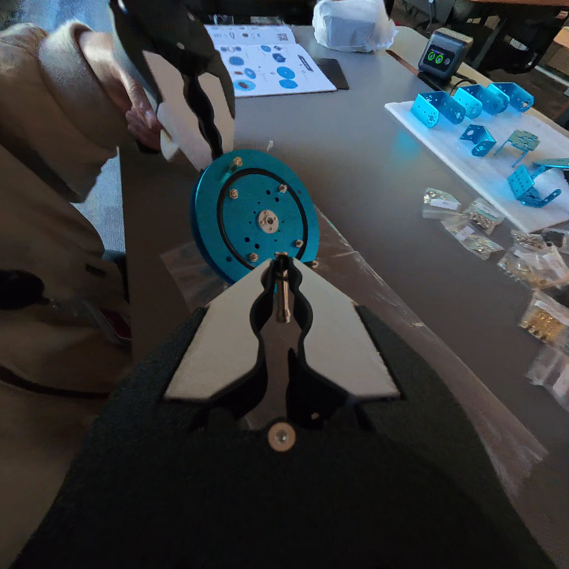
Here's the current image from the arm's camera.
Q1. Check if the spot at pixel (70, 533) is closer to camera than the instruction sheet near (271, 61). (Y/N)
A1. Y

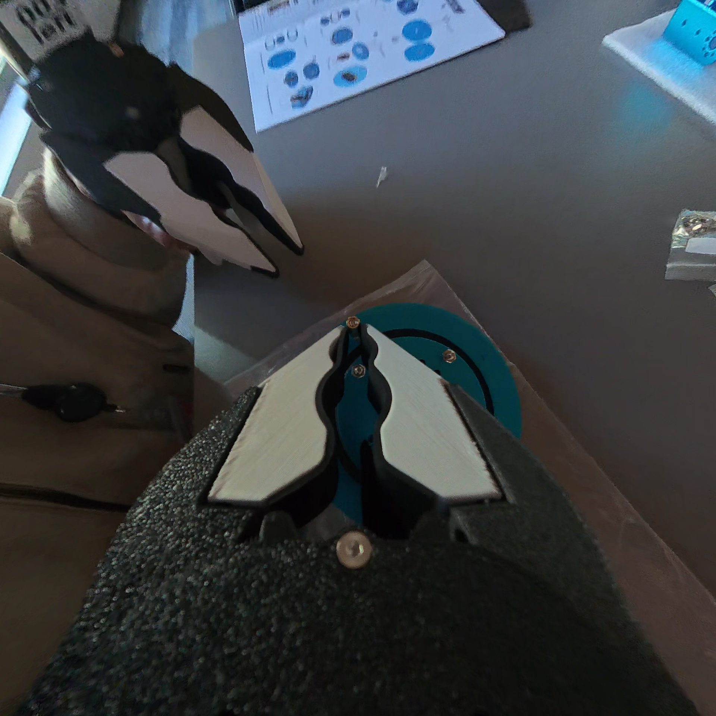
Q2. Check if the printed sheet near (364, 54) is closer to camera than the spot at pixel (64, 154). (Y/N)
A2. N

